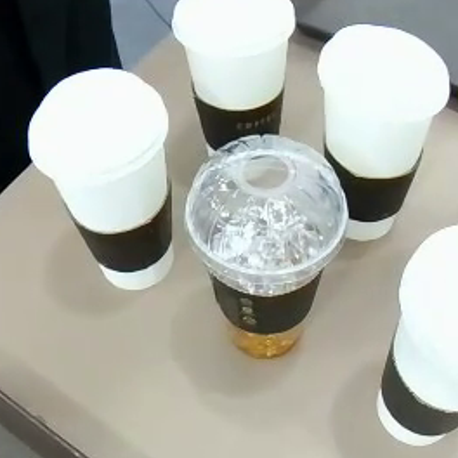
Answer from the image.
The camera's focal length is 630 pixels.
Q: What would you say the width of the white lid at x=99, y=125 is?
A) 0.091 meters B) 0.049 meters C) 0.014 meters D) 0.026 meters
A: A
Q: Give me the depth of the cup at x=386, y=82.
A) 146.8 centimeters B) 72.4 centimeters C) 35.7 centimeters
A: C
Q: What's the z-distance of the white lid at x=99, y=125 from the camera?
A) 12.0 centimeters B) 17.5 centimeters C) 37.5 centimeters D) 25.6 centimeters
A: C
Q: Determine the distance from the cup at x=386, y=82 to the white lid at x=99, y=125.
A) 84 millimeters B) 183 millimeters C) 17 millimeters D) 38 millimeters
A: B
